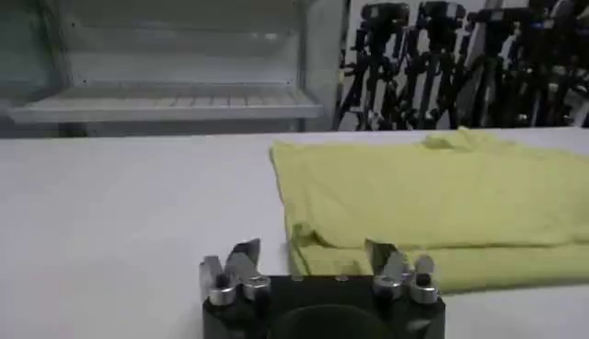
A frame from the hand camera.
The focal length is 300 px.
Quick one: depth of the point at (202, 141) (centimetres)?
50.6 centimetres
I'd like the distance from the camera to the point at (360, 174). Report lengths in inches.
16.2 inches
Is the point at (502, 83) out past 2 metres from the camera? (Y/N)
N
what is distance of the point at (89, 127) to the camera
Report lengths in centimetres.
121.0 centimetres
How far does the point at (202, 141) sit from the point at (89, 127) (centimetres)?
98.1 centimetres
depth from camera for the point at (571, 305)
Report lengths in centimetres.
22.6 centimetres
